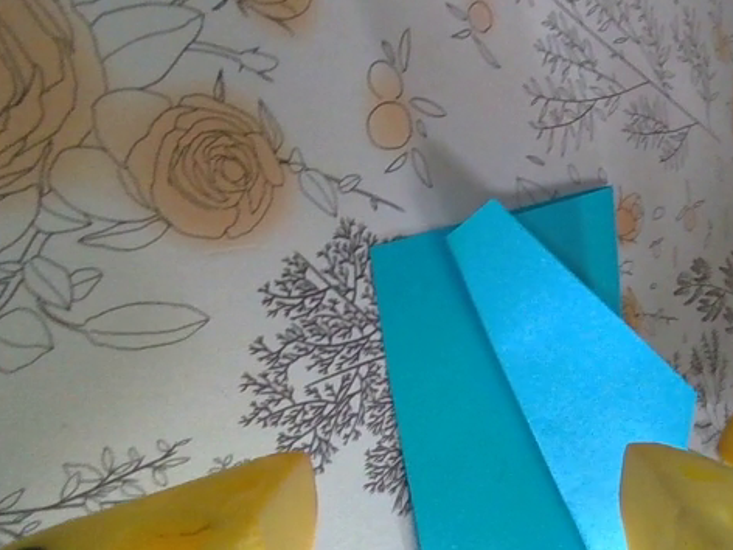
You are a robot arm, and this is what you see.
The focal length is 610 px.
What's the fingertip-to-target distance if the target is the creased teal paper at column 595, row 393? approx. 0.083 metres
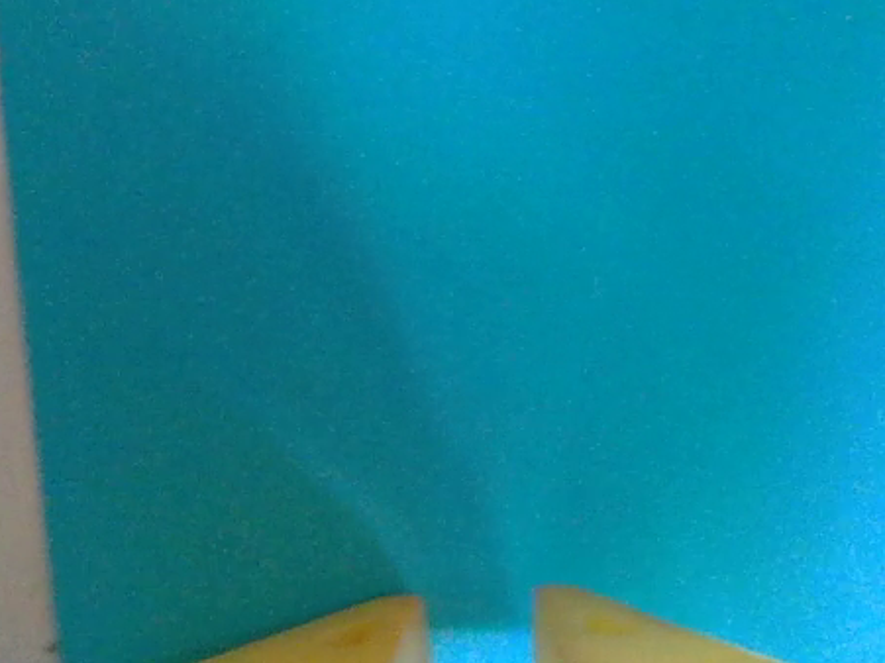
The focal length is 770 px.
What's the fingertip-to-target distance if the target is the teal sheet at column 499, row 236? approx. 0.048 metres
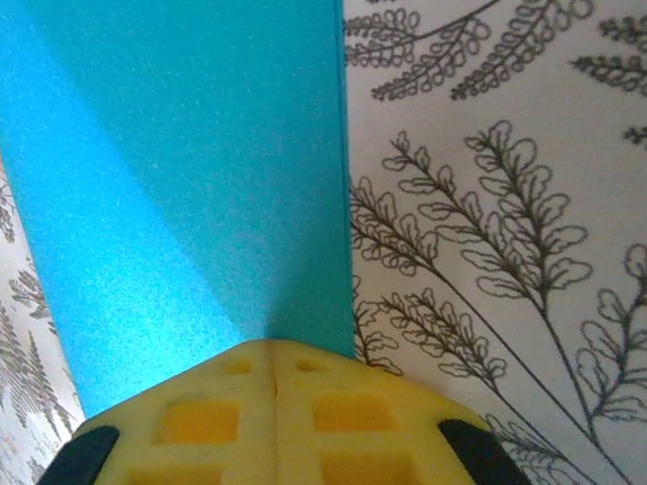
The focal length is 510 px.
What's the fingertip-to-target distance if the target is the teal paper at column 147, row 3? approx. 0.066 metres
